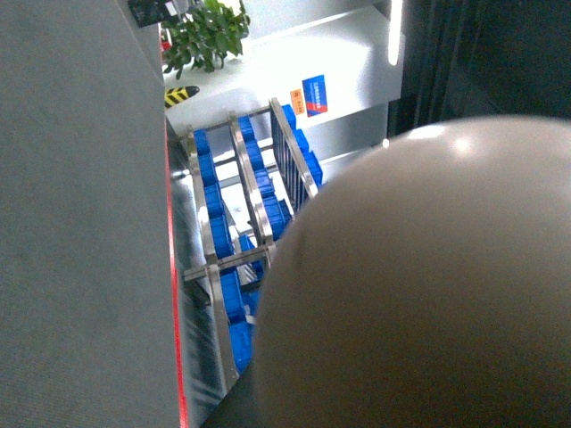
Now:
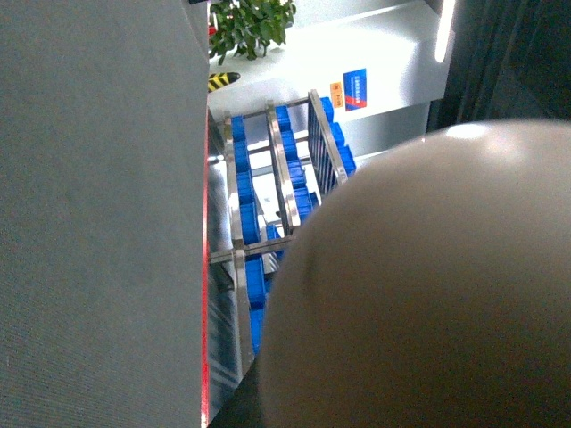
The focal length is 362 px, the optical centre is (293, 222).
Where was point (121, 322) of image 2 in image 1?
[88, 374]
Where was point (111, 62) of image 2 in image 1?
[58, 104]
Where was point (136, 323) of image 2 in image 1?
[105, 372]
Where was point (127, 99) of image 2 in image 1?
[78, 139]
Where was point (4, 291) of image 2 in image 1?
out of view
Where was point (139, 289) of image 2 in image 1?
[105, 335]
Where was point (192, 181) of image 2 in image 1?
[154, 211]
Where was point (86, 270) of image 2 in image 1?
[46, 328]
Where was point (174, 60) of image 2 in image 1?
[126, 88]
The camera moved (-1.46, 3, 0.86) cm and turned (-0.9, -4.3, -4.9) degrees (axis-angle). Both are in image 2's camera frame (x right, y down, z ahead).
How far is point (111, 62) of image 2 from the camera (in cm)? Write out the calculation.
Same point in image 1: (58, 104)
Lens distortion: small
With the camera's turn undone = (58, 104) rotated by (0.9, 4.3, 4.9) degrees = (104, 85)
Disparity in y = 85 − 62 = 23 px
Pixels from centre = 85 − 222 = -137 px
Depth = (focal length × move down − pixels from centre × move ahead) / disparity = (362 × 3 − (-137) × 0.86) / 23 = (1086 − (-117.82)) / 23 = 1203.82 / 23 = 52.3 cm
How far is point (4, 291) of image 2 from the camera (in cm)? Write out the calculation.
Same point in image 1: out of view, so can't triangulate
Depth ≈ 25.7 cm
